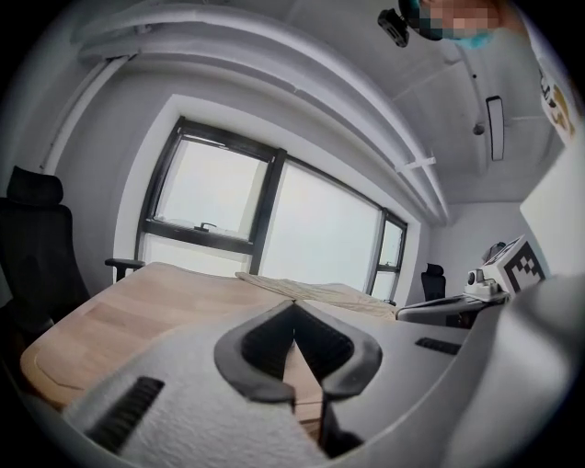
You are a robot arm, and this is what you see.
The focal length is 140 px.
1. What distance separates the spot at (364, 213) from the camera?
Roughly 178 cm.
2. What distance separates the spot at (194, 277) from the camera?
Roughly 60 cm.
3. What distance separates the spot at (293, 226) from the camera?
Roughly 133 cm.
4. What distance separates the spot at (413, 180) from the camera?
Roughly 131 cm.
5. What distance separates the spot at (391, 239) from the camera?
Roughly 213 cm.
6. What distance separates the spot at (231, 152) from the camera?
Roughly 103 cm.
